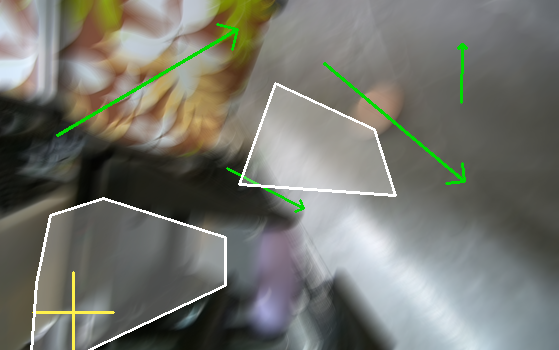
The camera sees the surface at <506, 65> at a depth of 16.0 cm.
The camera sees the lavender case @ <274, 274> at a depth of 8.7 cm.
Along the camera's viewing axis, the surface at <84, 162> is 8.8 cm out.
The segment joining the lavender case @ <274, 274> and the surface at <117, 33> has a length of 62.4 cm.
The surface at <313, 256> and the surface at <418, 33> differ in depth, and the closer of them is the surface at <418, 33>.
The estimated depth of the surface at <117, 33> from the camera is 45.2 cm.
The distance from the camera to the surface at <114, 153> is 9.1 cm.
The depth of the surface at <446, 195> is 17.7 cm.
